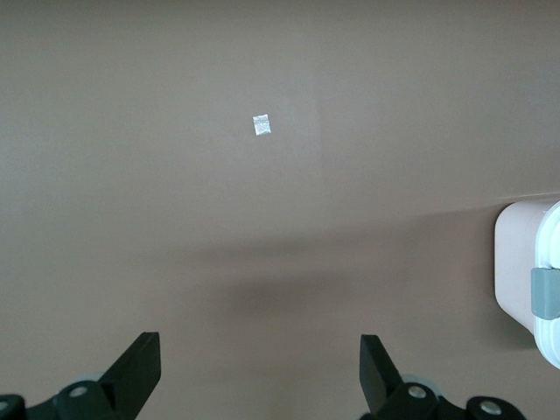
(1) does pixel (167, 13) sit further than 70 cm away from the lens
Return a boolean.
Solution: False
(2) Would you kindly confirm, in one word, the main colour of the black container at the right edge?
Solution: White
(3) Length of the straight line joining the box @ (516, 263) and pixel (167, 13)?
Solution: That's roughly 63.5 cm.
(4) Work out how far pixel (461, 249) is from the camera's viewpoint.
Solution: 55.9 cm, roughly.
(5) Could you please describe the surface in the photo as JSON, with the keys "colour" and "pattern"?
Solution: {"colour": "greyish beige", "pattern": "plain"}
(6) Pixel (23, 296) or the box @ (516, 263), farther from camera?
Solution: It's pixel (23, 296).
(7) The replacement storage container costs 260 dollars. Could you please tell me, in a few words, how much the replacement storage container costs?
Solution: 260 dollars
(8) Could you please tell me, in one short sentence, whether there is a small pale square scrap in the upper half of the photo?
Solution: Yes, there is a small pale square scrap there.
